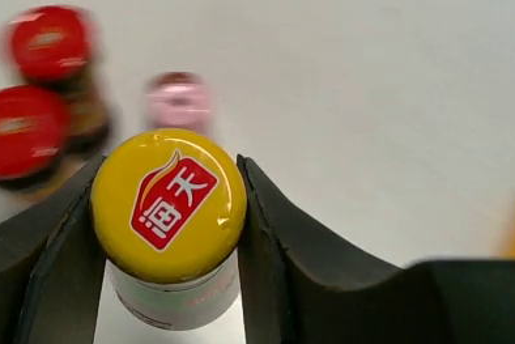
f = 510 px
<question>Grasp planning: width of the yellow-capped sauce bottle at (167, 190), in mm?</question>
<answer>30 mm</answer>
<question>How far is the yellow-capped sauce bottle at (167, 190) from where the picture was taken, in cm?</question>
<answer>10.6 cm</answer>
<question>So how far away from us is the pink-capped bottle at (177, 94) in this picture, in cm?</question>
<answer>37.0 cm</answer>
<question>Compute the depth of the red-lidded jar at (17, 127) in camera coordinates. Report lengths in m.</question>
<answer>0.325 m</answer>
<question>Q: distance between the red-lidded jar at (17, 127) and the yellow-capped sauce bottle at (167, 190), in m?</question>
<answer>0.244 m</answer>
